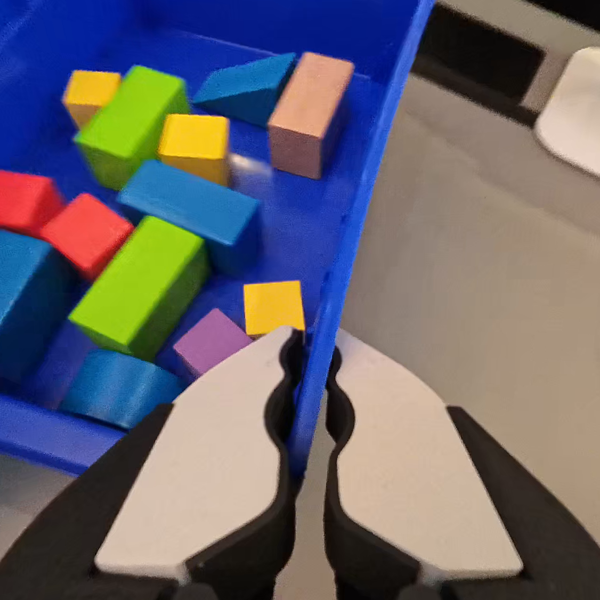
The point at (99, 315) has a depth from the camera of 7.1 inches.
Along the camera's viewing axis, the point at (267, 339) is 4.6 inches out.
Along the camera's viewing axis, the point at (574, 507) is 8.3 inches out.
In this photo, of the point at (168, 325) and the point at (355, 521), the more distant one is the point at (168, 325).
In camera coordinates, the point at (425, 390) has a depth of 3.8 inches.
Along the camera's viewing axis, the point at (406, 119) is 14.4 inches out.
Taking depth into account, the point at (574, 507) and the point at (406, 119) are 11.8 inches apart.
